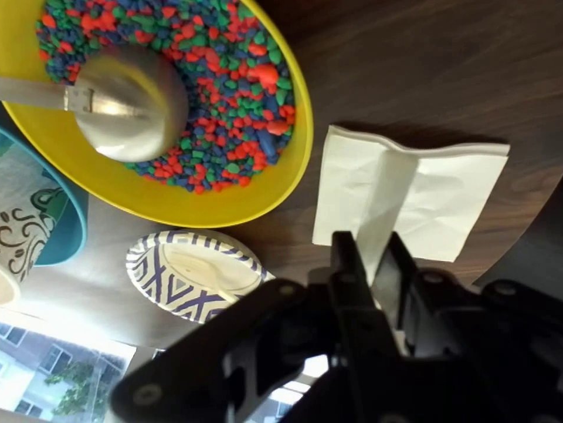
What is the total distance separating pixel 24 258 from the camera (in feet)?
0.98

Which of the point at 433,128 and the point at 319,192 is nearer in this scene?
the point at 433,128

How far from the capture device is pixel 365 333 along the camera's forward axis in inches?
3.71

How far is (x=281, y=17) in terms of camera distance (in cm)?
24.7

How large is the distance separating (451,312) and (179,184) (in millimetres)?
225

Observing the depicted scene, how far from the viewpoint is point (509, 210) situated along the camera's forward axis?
31.8 centimetres

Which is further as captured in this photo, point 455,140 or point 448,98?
point 455,140

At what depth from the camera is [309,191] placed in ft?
1.12

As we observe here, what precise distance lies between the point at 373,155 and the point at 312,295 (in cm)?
19.2

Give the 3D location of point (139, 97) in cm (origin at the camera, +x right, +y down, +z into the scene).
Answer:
(-7.6, -6.1, 23.2)

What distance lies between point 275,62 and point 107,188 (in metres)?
0.15

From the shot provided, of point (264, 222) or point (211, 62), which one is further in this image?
point (264, 222)

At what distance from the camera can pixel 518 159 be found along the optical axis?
0.28m

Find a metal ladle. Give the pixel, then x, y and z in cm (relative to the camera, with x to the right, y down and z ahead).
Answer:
(127, 105), at (-8.2, -5.6, 22.9)

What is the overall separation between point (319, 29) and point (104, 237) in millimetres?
317

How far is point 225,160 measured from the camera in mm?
276

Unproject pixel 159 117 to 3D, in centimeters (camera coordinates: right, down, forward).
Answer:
(-6.7, -5.2, 23.8)

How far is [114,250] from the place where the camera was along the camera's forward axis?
463mm

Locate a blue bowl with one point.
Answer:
(78, 217)
